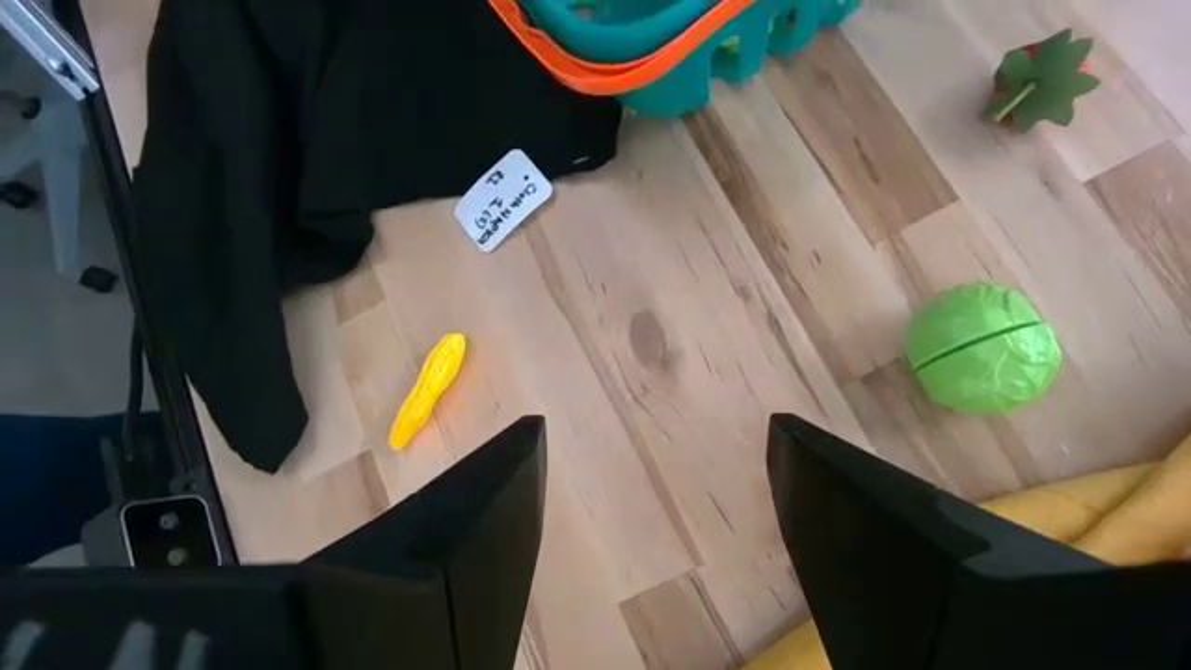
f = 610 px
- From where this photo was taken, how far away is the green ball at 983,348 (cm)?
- 22cm
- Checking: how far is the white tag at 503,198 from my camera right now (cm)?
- 32cm
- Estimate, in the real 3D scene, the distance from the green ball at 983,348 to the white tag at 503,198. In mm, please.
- 228mm
